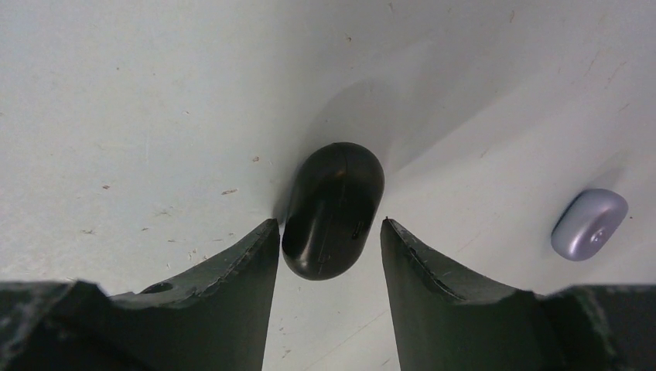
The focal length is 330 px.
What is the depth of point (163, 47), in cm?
10.0
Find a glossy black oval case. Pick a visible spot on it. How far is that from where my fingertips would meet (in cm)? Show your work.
Where the fingertips would meet: at (329, 225), depth ≈ 14.9 cm
Glossy black oval case: at (338, 187), depth ≈ 13.0 cm
Ahead = object depth − fingertip depth = 13.0 − 14.9 = -1.9 cm
Right of the fingertips ≈ 0.3 cm
Down from the fingertips ≈ -1.7 cm
Distance = √(ahead² + right² + down²) = √((-1.9)² + 0.3² + (-1.7)²) = 2.6 cm
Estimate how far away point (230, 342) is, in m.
0.077
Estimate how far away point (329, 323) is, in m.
0.210
